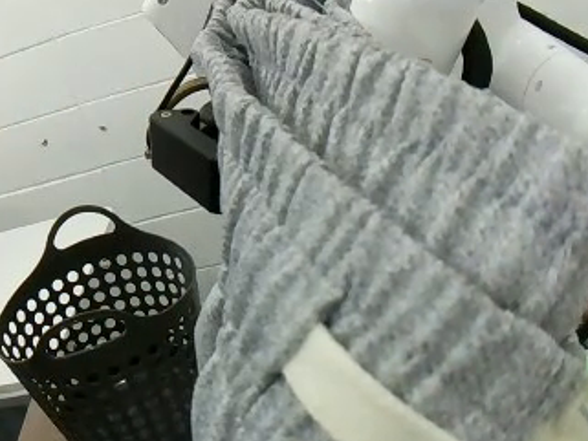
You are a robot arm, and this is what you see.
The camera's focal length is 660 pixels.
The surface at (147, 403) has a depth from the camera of 26 in.
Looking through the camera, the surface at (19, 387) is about 36 in away.
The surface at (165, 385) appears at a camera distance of 26 in.
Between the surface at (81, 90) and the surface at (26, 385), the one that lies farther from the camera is the surface at (81, 90).
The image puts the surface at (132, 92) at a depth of 69 in.
